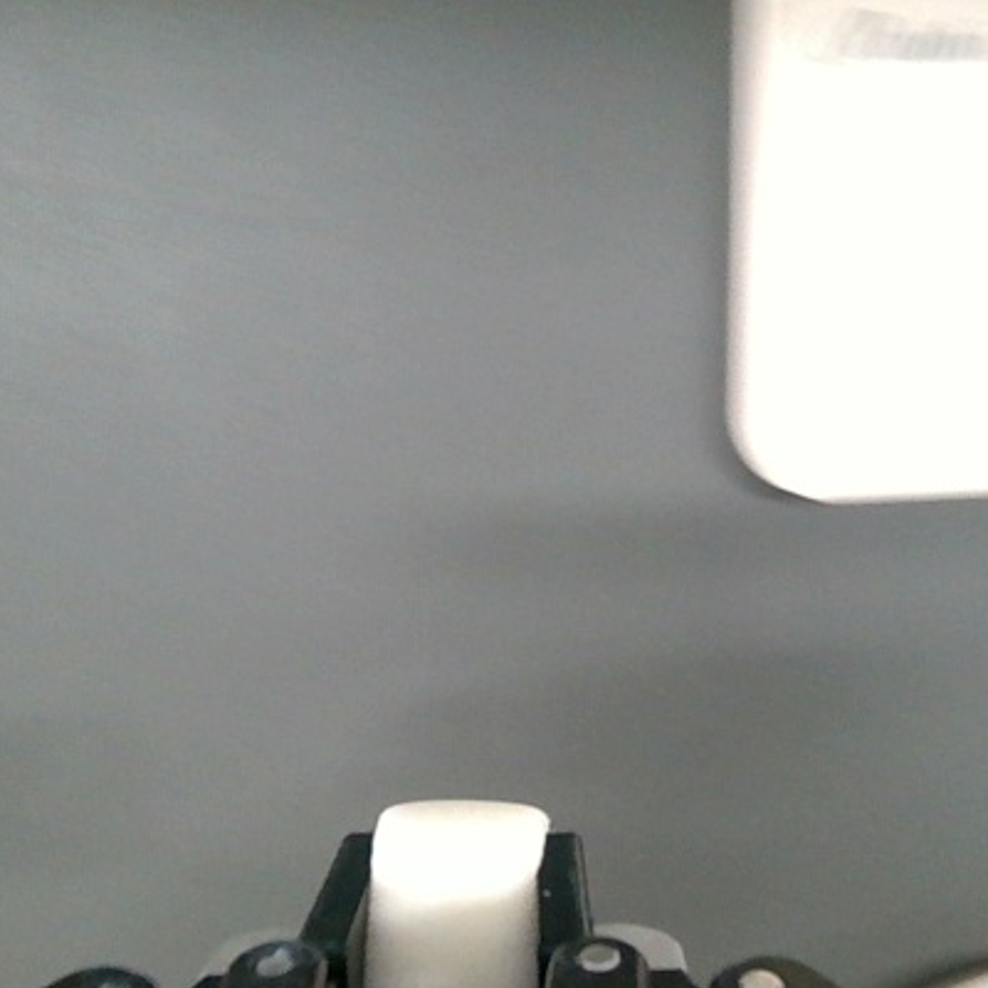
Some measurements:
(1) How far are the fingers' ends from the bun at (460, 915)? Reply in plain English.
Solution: Distance is 3.6cm.
